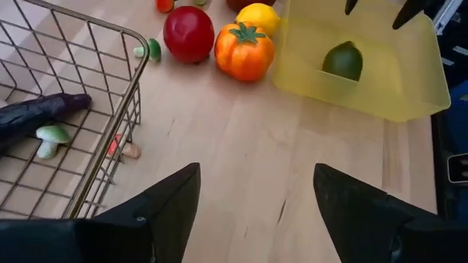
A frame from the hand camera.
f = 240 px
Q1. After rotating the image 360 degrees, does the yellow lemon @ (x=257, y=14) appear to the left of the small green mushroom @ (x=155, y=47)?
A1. no

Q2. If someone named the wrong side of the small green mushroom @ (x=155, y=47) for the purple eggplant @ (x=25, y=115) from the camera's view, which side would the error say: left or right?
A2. right

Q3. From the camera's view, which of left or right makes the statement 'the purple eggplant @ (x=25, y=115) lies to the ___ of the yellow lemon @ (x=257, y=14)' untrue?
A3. right

